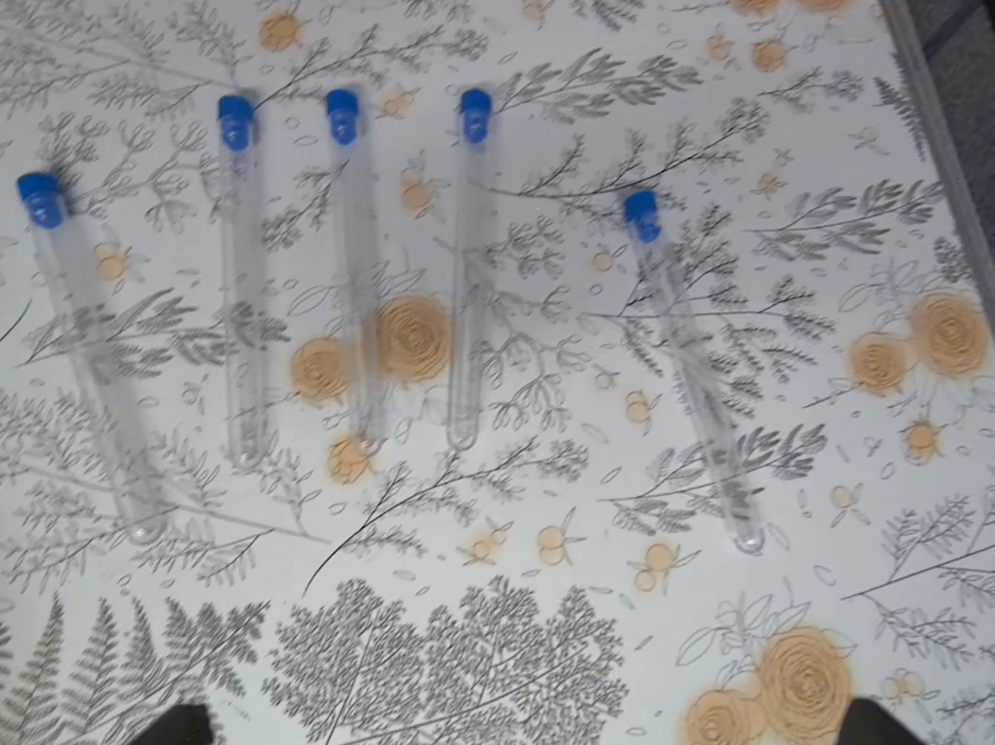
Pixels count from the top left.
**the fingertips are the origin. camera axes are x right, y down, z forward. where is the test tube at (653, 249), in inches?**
(2.6, -4.2, 8.4)

